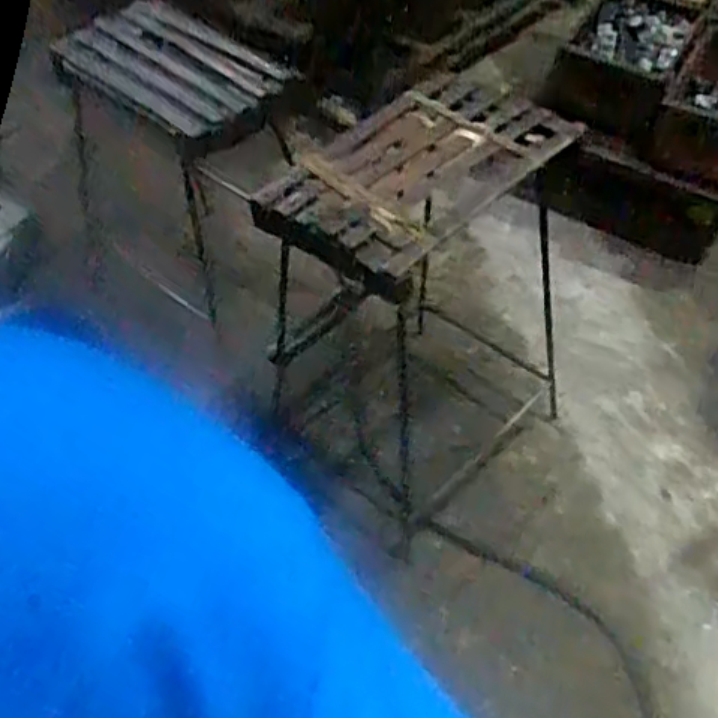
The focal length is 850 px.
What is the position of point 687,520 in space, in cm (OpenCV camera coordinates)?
(61.9, 30.5, 158.7)

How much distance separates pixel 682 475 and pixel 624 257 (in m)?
0.53

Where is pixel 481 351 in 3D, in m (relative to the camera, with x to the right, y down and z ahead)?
(0.261, -0.016, 1.799)

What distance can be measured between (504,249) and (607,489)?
28.04 inches

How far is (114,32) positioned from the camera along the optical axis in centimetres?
156.3

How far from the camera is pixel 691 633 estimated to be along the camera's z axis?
1.41 m

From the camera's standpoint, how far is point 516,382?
1.77 meters

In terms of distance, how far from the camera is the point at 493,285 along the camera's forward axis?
1955 millimetres

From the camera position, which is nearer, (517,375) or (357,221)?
(357,221)

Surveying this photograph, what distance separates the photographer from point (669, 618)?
1.43 meters

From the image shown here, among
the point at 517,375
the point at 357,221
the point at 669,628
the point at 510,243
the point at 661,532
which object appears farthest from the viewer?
the point at 510,243

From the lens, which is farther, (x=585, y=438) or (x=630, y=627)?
(x=585, y=438)

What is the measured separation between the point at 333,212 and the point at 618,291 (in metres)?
1.02

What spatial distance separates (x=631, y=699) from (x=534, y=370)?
2.135 ft

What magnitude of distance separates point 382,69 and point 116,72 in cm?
46.7

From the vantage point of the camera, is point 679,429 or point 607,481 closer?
point 607,481

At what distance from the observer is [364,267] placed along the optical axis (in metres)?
1.11

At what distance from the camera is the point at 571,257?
2.04 m

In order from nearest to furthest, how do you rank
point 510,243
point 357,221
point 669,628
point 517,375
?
point 357,221
point 669,628
point 517,375
point 510,243

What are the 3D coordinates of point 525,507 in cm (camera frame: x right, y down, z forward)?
(32.4, 28.9, 164.4)

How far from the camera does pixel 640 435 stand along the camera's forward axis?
1.72 metres

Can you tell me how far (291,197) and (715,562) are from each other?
107.9 centimetres

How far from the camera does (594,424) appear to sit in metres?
1.72
